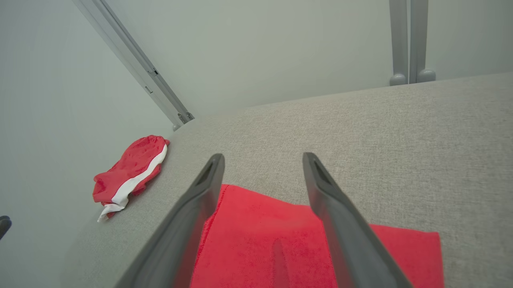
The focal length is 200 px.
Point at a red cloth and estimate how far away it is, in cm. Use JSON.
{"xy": [264, 250], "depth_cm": 18.1}
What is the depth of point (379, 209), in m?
0.177
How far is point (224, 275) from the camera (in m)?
0.180
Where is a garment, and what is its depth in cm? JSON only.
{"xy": [136, 169], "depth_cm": 42.8}
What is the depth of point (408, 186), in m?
0.181
